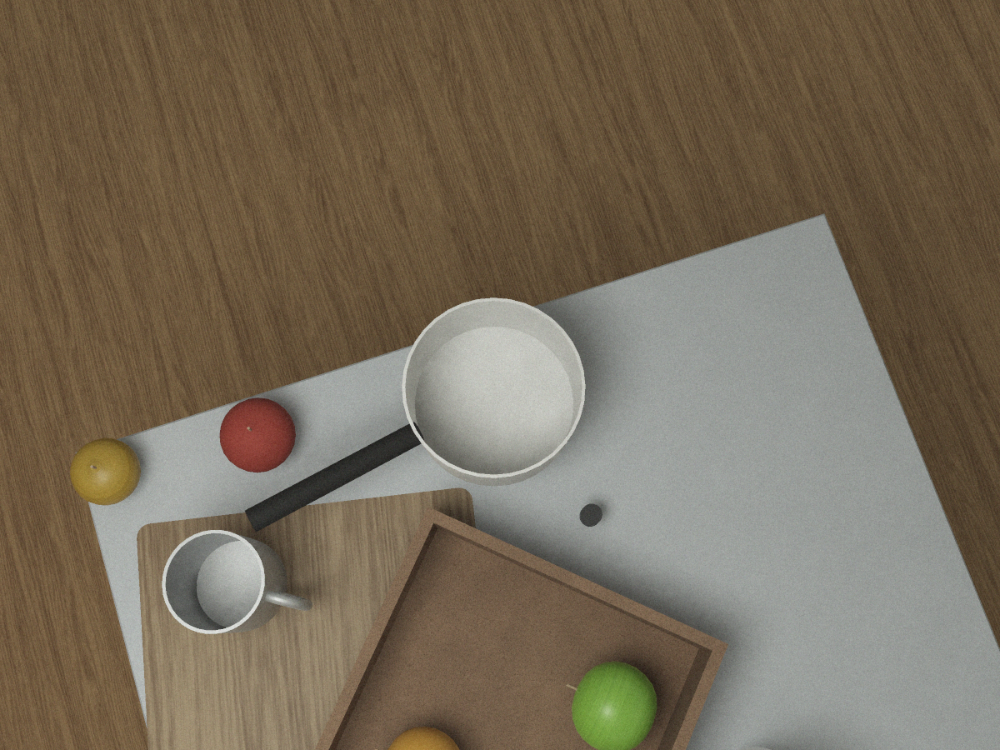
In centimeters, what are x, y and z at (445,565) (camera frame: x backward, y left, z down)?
(-115.1, 5.3, 18.6)

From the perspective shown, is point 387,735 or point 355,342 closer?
point 387,735

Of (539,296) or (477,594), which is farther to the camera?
(539,296)

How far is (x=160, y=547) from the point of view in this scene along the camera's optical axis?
3.795 feet

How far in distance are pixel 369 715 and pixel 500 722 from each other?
125mm

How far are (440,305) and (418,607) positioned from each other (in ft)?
3.024

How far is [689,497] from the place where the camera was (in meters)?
1.167

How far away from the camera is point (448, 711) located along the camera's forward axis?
112.3 centimetres

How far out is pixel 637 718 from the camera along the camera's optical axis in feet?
3.440

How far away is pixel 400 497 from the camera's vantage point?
1.167m

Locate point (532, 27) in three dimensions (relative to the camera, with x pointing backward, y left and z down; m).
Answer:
(-2.100, -0.057, -0.620)

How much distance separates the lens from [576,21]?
2102 mm

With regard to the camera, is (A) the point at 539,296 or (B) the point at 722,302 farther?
(A) the point at 539,296

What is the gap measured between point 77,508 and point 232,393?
0.311 meters

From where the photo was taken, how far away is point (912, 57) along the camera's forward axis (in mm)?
2089

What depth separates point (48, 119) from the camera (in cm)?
206.4

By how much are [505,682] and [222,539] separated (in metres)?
0.302
